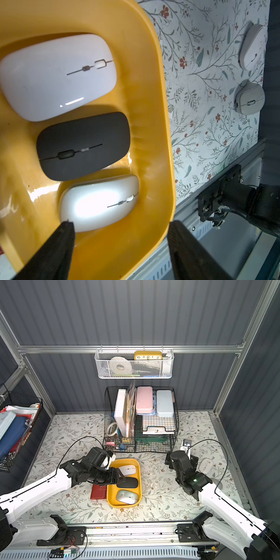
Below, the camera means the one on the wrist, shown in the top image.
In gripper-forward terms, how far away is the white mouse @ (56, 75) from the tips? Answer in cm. ~8.0cm
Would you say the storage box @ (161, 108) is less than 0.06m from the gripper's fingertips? no
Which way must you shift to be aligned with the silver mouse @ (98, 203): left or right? left
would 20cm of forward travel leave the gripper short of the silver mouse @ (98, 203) no
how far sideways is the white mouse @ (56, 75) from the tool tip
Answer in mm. 53mm left
